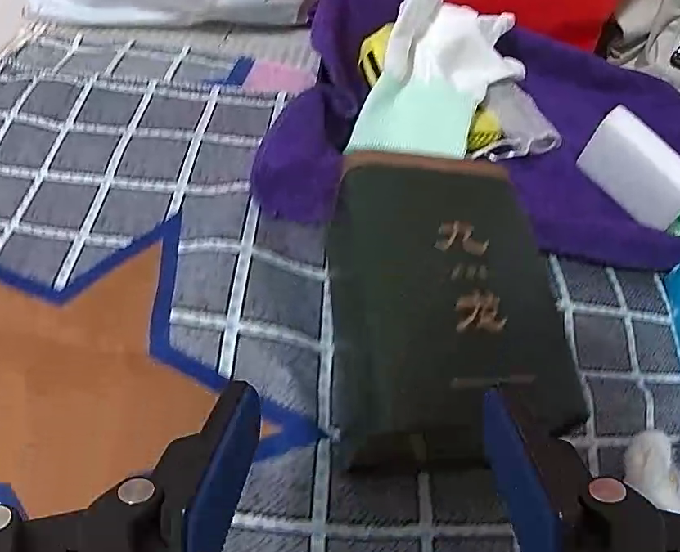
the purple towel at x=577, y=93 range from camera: 38 centimeters
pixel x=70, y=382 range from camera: 18 centimeters
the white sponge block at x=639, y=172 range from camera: 28 centimeters
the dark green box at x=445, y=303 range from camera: 16 centimeters
